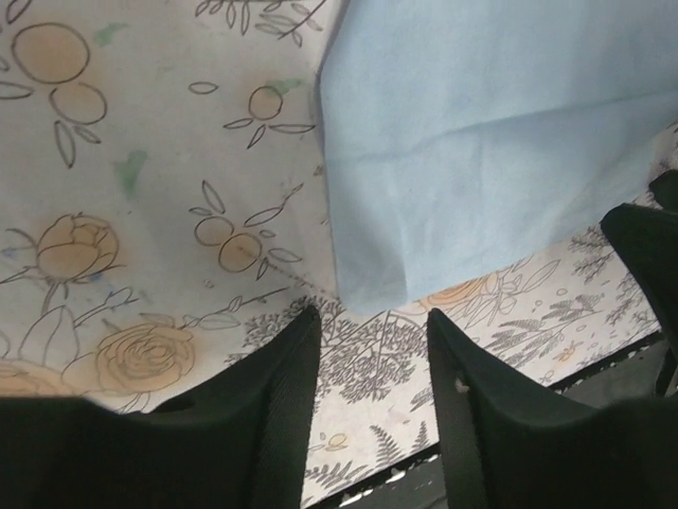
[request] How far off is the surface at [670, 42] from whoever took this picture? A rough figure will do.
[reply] Around 15 centimeters.
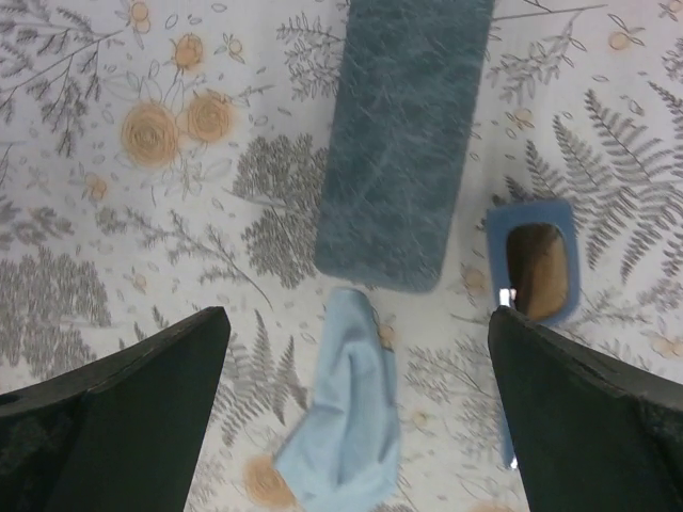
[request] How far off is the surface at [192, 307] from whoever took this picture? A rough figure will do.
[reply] Around 30 centimeters.
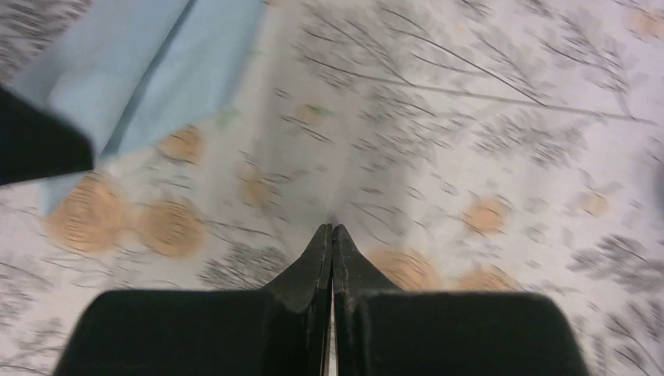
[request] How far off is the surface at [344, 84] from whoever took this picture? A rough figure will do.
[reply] Around 14 centimeters.
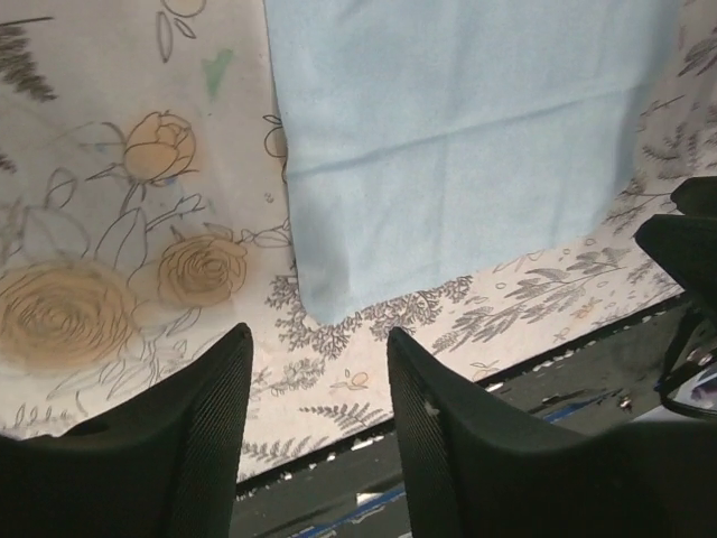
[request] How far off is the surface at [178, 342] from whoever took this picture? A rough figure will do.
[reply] Around 15 centimeters.
